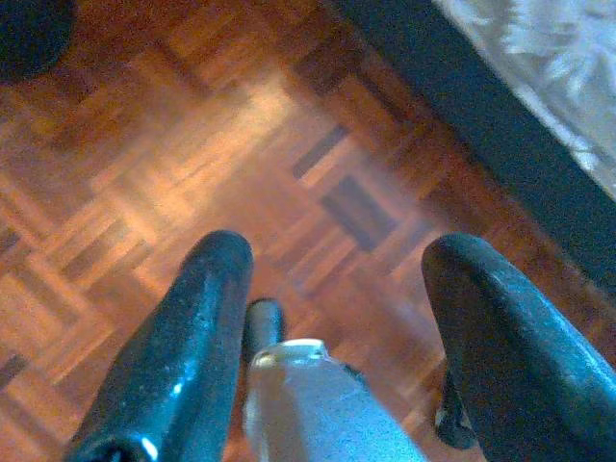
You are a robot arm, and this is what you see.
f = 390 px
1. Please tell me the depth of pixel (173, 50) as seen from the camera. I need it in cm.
64.0
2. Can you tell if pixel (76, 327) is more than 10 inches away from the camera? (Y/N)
Y
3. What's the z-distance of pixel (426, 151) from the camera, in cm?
69.3
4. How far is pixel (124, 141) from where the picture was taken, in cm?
62.3
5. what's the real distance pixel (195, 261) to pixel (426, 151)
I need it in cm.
67.1
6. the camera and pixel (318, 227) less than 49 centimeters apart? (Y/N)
N
